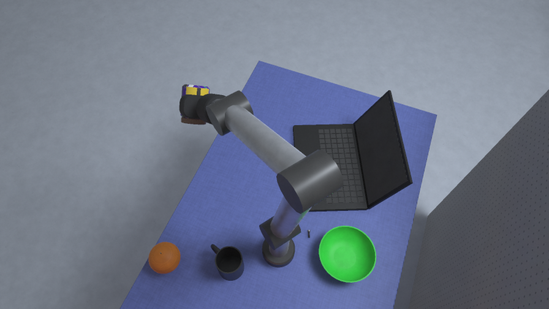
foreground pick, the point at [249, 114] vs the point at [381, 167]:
The point at [249, 114].
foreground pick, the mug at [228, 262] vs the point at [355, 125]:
The mug at [228, 262].
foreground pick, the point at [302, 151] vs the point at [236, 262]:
The point at [236, 262].
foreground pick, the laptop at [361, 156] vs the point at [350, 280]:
The point at [350, 280].
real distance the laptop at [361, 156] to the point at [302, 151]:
18.6 cm.
